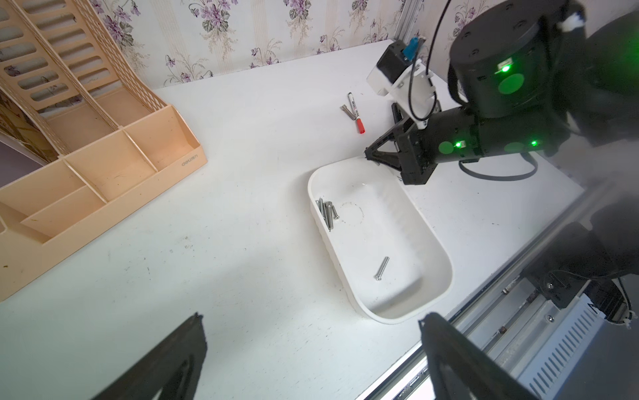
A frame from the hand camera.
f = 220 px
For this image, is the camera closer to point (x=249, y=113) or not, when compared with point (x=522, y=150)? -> no
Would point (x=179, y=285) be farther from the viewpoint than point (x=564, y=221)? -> no
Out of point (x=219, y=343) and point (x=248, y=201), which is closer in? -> point (x=219, y=343)
